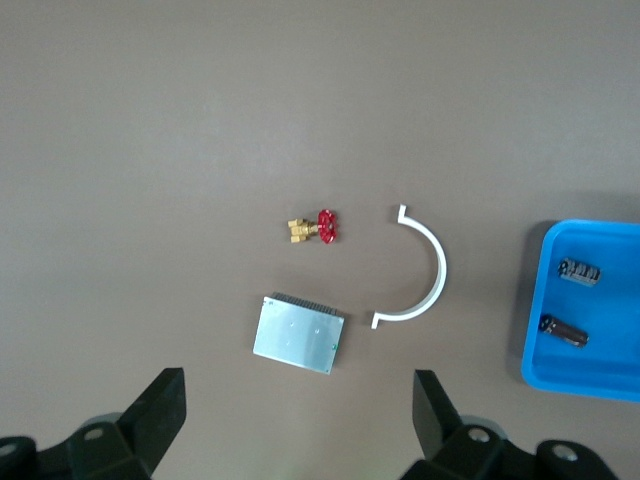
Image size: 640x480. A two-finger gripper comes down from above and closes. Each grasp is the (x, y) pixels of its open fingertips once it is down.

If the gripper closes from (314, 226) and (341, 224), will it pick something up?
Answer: Yes

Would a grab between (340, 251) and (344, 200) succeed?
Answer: No

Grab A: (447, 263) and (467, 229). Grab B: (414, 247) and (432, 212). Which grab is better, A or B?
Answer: B

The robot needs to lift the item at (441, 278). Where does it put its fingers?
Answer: [[428, 275], [448, 280]]

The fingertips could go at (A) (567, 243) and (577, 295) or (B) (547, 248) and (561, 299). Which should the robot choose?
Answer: A

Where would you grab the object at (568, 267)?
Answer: [[567, 285], [580, 255]]

